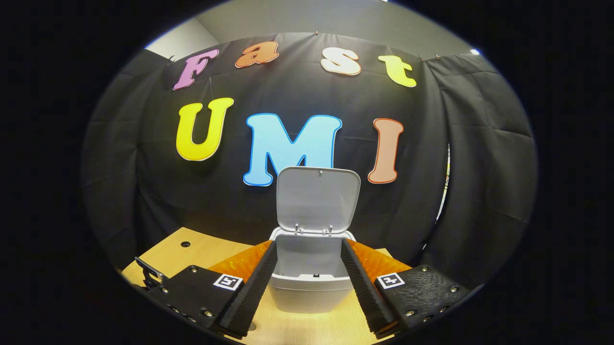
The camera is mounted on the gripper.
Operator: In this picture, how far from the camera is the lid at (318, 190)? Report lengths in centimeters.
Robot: 33.5 cm
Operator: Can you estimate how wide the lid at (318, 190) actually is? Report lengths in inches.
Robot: 7.3 in
